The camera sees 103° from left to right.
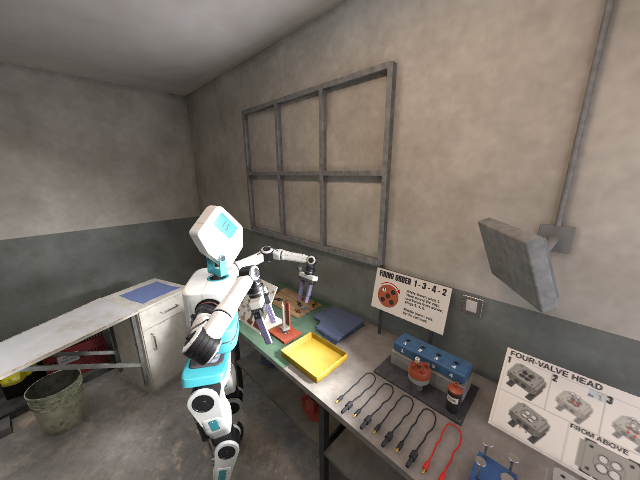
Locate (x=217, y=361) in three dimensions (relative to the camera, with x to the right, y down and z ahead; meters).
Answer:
(-0.517, 0.613, 1.292)

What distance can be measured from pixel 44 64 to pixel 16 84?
0.994 ft

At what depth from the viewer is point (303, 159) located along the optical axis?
1840 millimetres

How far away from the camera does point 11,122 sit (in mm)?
2190

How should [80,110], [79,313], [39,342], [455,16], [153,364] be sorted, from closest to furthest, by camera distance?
[455,16] < [39,342] < [79,313] < [153,364] < [80,110]

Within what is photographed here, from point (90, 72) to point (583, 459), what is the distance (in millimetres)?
3993

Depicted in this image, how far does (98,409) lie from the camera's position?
2.032 metres

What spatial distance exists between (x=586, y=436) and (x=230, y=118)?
2964 millimetres

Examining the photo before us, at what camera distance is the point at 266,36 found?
173.9 cm

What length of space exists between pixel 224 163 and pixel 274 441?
2.481 m

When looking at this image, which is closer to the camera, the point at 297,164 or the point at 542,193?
the point at 542,193

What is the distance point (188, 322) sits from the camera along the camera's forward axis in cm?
111.6

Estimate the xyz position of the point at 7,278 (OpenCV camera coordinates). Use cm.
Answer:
(-283.9, 35.0, 232.7)

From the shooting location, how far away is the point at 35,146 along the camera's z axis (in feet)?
7.573

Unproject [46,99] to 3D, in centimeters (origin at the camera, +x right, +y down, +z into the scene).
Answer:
(-246.2, -126.5, 230.6)

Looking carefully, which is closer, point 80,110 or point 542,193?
point 542,193

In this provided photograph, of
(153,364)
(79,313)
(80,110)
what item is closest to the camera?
(79,313)

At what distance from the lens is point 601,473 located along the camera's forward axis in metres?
0.803

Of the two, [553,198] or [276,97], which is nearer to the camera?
[553,198]

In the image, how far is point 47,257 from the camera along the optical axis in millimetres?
2484

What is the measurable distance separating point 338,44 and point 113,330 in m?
2.754

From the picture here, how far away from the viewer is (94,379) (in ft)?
7.641

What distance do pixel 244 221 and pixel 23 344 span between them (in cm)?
169.8
